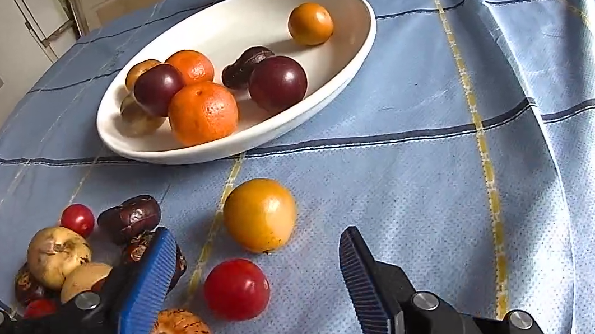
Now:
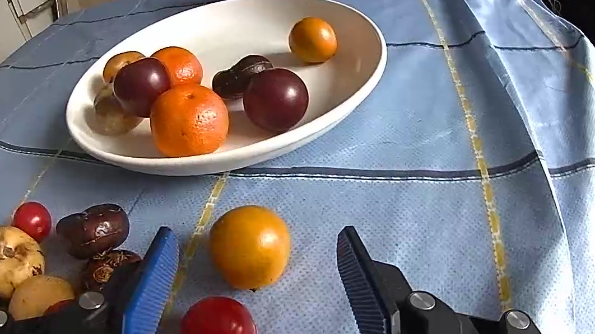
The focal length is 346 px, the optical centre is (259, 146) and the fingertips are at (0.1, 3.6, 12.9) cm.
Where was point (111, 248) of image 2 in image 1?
[145, 231]
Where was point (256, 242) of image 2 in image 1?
[262, 210]
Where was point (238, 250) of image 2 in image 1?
[248, 219]
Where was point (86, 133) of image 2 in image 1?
[116, 139]
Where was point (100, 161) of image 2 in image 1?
[130, 161]
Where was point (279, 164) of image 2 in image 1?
[287, 141]
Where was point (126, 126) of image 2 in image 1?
[150, 127]
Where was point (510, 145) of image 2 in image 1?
[503, 96]
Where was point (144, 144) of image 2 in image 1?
[168, 139]
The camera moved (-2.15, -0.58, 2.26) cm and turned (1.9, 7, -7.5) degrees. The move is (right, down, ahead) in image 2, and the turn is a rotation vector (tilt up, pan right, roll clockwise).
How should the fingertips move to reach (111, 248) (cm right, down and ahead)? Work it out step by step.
Same point in image 1: (145, 231)
Lens distortion: too large to triangulate
Depth ≈ 16.1 cm
Right of the camera ≈ -7.6 cm
Down from the camera ≈ 5.2 cm
Offset = (right, down, depth) - fingertips = (-7.6, 5.2, 16.1) - (0.1, 3.6, 12.9) = (-7.7, 1.6, 3.2) cm
Between the fingers? no
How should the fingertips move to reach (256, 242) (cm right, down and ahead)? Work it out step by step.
Same point in image 1: (262, 210)
Lens distortion: small
Corrected for the turn = (262, 210) rotated by (-1.9, -7, 7.5) degrees = (210, 220)
Disparity in x = 210 - 256 = -46 px
Pixels from centre = 210 - 259 = -49 px
Depth = (focal length · move right - pixels from centre · move ahead) / disparity = (346 · (-2.15) - (-49) · 2.26) / (-46) = (-743.9 - (-110.74)) / (-46) = -633.16 / (-46) = 13.8 cm
Right of the camera = (x - centre x) · depth / focal length = (256 - 259) · 13.8 / 346 = -0.1 cm
Down from the camera = (y - centre y) · depth / focal length = (242 - 146) · 13.8 / 346 = 3.8 cm
Offset = (right, down, depth) - fingertips = (-0.1, 3.8, 13.8) - (0.1, 3.6, 12.9) = (-0.2, 0.2, 0.9) cm
Between the fingers? maybe
